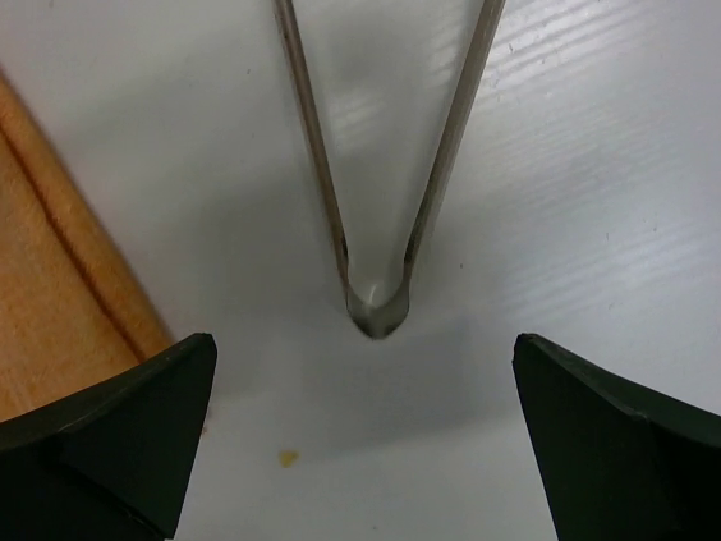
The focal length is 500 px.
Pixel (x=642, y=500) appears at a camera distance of 80 millimeters.
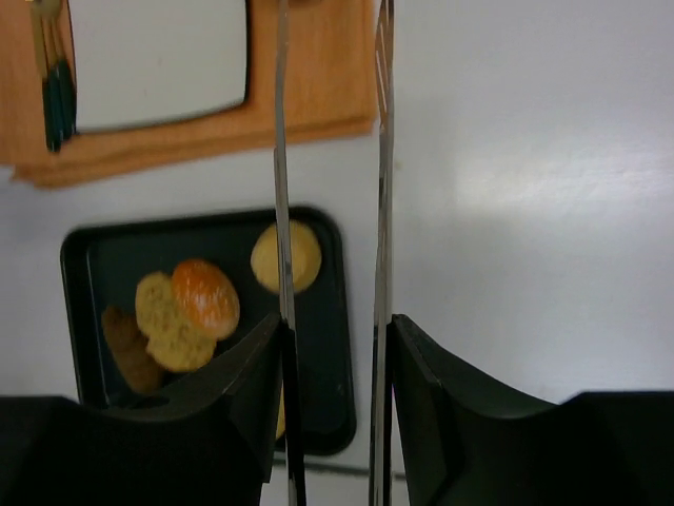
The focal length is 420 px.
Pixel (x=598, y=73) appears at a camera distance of 308 millimeters.
